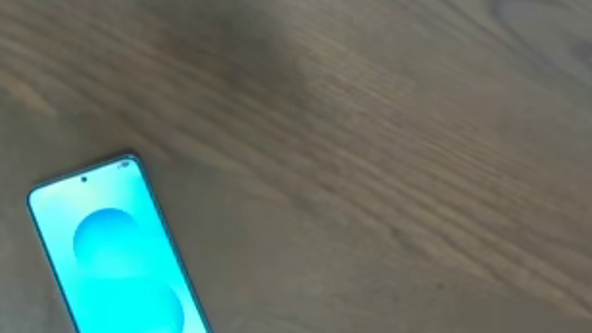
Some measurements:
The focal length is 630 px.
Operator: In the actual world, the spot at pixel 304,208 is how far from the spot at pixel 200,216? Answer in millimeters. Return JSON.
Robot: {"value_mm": 74}
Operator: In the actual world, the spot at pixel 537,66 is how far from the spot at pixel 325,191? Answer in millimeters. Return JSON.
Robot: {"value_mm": 253}
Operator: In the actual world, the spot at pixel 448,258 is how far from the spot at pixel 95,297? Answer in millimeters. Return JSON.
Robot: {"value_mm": 255}
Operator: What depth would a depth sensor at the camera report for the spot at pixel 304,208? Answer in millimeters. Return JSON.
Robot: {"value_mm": 433}
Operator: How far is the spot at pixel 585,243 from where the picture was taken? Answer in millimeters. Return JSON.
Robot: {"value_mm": 530}
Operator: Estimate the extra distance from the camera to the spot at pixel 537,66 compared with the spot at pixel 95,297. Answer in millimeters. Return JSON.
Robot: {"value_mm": 202}
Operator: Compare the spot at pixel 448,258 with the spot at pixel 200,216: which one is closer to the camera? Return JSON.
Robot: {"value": "spot at pixel 200,216"}
